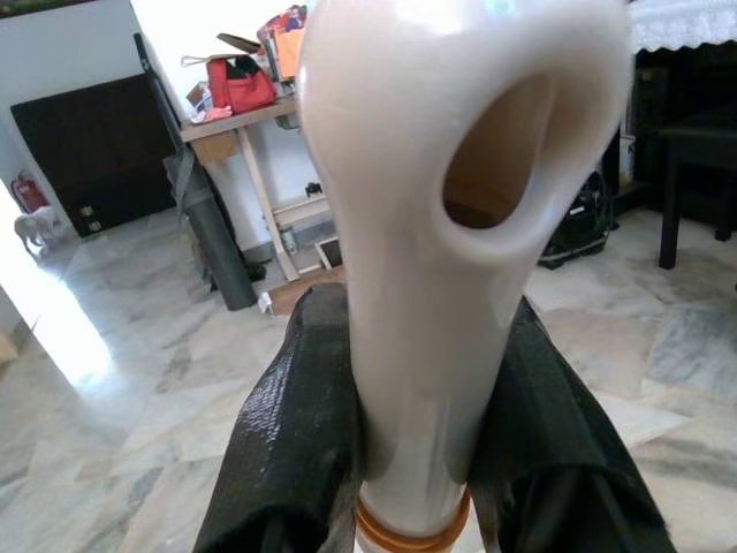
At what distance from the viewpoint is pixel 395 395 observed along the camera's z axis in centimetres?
6.2

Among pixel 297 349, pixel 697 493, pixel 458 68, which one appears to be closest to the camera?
pixel 458 68

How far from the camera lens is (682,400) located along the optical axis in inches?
40.21

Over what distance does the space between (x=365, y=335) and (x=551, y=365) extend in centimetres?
2.9

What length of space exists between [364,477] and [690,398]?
1198 millimetres

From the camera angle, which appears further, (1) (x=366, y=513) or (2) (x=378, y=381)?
(1) (x=366, y=513)

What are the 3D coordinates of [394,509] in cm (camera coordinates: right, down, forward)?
(0.3, 4.0, 8.0)

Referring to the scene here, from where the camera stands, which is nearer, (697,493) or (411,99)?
(411,99)

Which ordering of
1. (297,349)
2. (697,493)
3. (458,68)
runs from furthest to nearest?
(697,493)
(297,349)
(458,68)

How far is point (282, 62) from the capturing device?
1582 millimetres

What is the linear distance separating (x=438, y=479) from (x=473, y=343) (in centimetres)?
2.9

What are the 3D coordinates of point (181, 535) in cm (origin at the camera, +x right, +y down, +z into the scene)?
(-41.5, 55.8, 100.6)

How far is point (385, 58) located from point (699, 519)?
41.72 inches

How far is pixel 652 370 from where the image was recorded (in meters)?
1.111

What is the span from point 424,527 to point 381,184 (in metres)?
0.063

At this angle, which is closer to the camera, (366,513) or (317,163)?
(317,163)

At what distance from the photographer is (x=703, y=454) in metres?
0.914

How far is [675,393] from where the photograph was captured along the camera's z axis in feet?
3.410

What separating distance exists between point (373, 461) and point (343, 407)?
0.017m

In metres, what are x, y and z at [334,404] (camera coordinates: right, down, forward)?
(-0.005, 0.017, 0.061)

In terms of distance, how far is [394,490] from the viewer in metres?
0.076

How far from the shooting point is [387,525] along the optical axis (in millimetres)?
84

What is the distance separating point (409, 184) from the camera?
0.052 m
